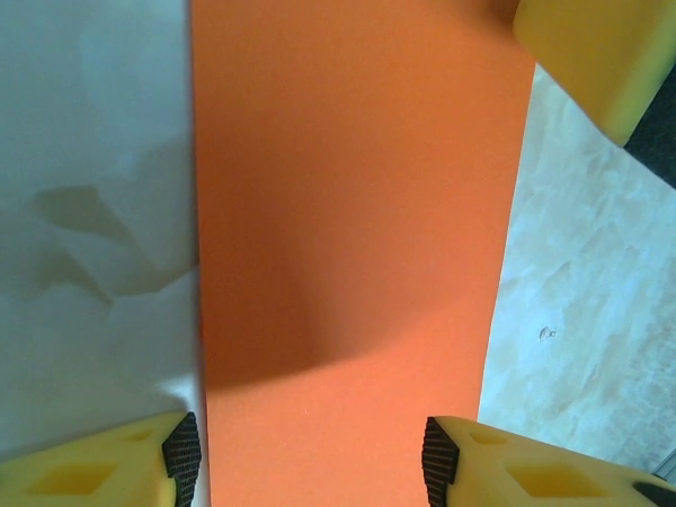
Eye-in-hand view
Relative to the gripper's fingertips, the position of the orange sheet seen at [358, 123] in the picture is higher.
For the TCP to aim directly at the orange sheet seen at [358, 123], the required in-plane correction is 0.010 metres to the right and 0.059 metres up.
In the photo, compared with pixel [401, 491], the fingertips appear higher.
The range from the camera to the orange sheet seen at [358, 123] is 0.094 metres.
